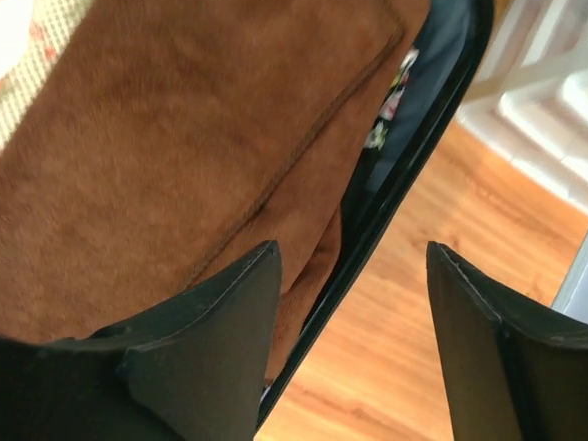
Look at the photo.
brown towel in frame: YES
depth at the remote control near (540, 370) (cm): No remote control in view
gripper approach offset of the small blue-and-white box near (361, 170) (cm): Small blue-and-white box not found
